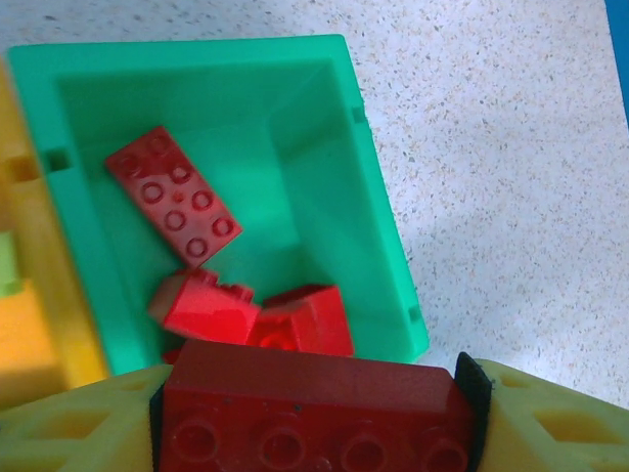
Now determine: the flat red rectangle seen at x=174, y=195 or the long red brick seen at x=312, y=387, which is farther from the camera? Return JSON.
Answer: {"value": "flat red rectangle"}
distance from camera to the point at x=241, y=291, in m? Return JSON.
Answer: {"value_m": 0.155}
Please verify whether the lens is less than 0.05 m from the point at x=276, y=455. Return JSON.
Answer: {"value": false}
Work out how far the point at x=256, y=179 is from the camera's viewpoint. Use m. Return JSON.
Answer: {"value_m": 0.225}
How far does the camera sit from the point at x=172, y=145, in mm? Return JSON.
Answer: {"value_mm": 186}
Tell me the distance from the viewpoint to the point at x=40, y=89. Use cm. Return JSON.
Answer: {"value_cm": 11.6}
